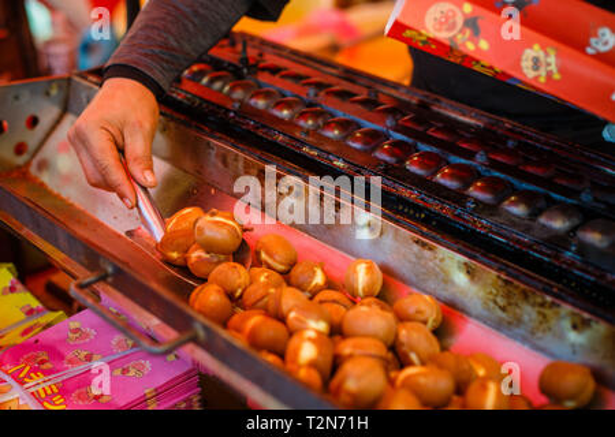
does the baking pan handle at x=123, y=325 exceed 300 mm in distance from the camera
yes

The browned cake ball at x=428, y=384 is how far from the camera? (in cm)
60.7 cm

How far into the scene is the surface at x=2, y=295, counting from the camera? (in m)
0.861 m

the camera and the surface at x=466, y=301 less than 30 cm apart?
no

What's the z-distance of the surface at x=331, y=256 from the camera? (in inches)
30.9 in

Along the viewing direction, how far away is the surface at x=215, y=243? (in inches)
29.4 in

